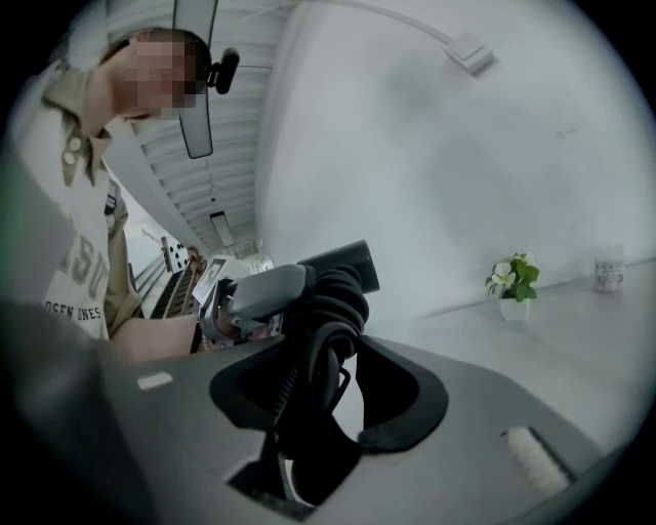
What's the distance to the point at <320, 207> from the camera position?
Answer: 0.86m.
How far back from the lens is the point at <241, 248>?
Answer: 3.44m.
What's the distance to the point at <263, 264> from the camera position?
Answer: 3.44m.
